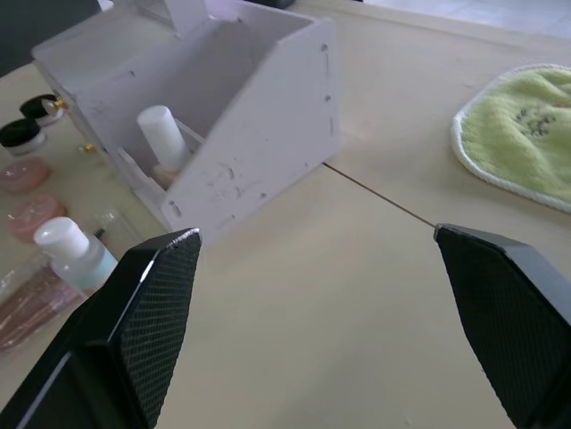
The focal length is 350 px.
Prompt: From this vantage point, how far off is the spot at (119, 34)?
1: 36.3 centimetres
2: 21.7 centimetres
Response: 1

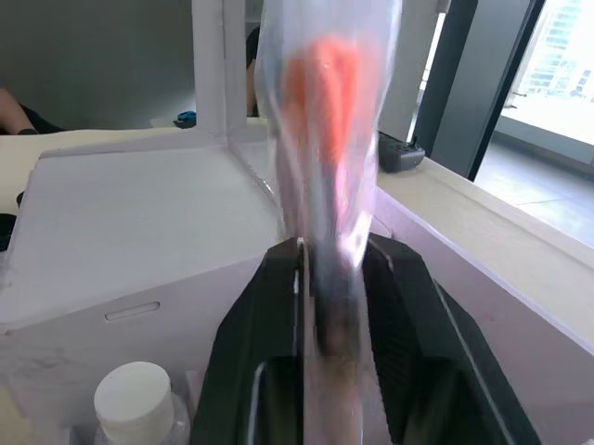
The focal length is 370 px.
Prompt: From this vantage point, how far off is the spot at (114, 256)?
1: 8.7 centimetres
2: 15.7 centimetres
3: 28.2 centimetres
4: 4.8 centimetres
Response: 2

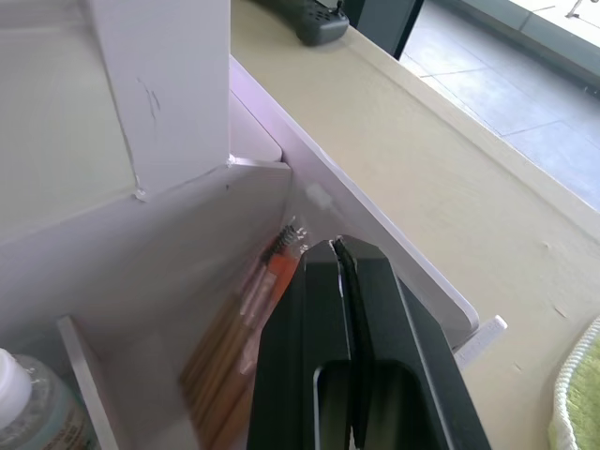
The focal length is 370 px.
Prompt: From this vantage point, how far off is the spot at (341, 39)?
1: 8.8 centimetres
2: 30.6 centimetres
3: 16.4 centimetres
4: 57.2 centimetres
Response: 4

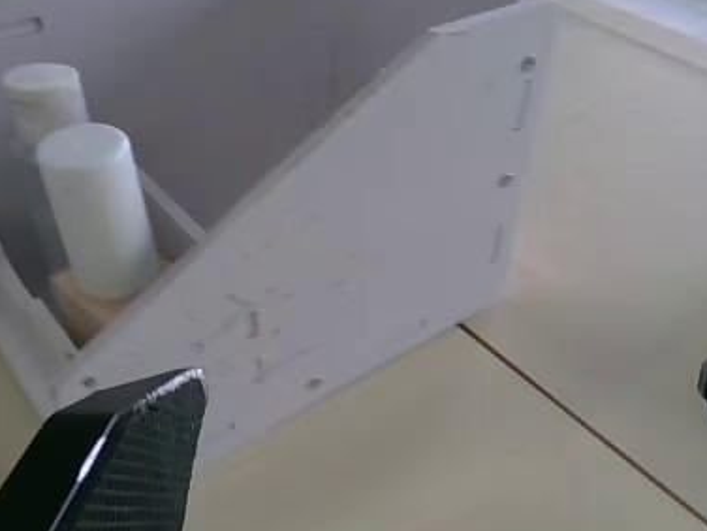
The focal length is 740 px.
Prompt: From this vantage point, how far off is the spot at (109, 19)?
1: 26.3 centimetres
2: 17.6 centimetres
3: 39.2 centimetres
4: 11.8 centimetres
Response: 1

